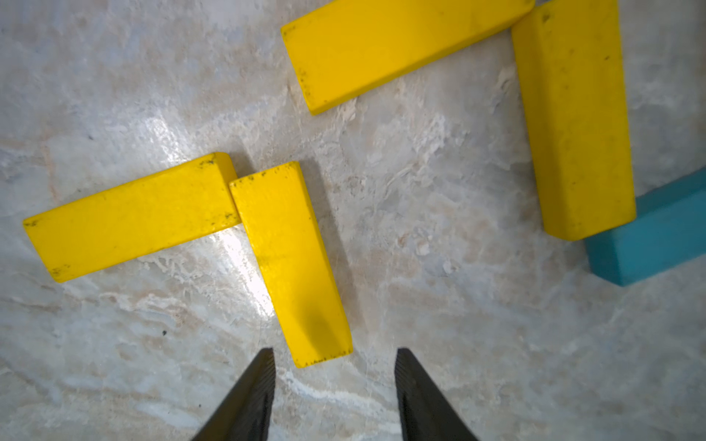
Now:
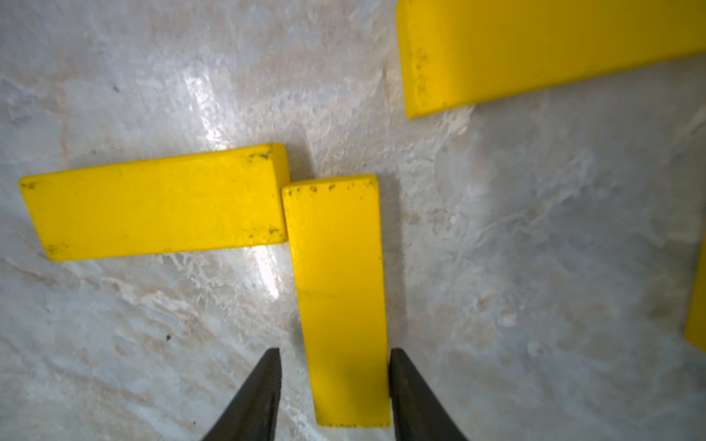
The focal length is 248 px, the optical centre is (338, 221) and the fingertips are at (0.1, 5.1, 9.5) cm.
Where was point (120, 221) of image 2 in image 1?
[109, 236]
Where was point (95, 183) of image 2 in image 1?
[85, 209]
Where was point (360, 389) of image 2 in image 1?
[319, 324]
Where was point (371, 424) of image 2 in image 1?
[337, 353]
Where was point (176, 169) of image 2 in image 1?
[147, 185]
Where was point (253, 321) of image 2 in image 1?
[232, 300]
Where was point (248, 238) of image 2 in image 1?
[211, 226]
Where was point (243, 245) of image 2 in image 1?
[208, 233]
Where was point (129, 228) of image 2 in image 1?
[117, 239]
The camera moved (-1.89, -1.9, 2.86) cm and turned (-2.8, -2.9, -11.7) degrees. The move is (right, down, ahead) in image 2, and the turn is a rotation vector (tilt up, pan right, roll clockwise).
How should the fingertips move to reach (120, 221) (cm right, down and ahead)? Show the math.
In image 1: (109, 236)
Lens distortion: small
With the camera's turn undone = (109, 236) rotated by (2.8, 2.9, 11.7) degrees = (133, 180)
Disparity in y = 180 - 221 = -41 px
Pixels from centre = 180 - 221 = -41 px
Depth = (focal length * move down - pixels from centre * move ahead) / disparity = (248 * (-1.9) - (-41) * 2.86) / (-41) = (-471.2 - (-117.26)) / (-41) = -353.94 / (-41) = 8.6 cm
Right of the camera = (x - centre x) * depth / focal length = (120 - 338) * 8.6 / 248 = -7.6 cm
Down from the camera = (y - centre y) * depth / focal length = (221 - 221) * 8.6 / 248 = 0.0 cm
From the fingertips = (right, down, depth) - fingertips = (-7.6, 0.0, 8.6) - (0.1, 5.1, 9.5) = (-7.7, -5.1, -0.9) cm
Is that point where the fingertips would close? no
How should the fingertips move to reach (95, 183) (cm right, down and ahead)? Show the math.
In image 1: (85, 209)
Lens distortion: small
With the camera's turn undone = (85, 209) rotated by (2.8, 2.9, 11.7) degrees = (116, 150)
Disparity in y = 150 - 183 = -33 px
Pixels from centre = 150 - 221 = -71 px
Depth = (focal length * move down - pixels from centre * move ahead) / disparity = (248 * (-1.9) - (-71) * 2.86) / (-33) = (-471.2 - (-203.06)) / (-33) = -268.14 / (-33) = 8.1 cm
Right of the camera = (x - centre x) * depth / focal length = (95 - 338) * 8.1 / 248 = -7.9 cm
Down from the camera = (y - centre y) * depth / focal length = (183 - 221) * 8.1 / 248 = -1.2 cm
From the fingertips = (right, down, depth) - fingertips = (-7.9, -1.2, 8.1) - (0.1, 5.1, 9.5) = (-8.0, -6.3, -1.4) cm
Is that point where the fingertips would close? no
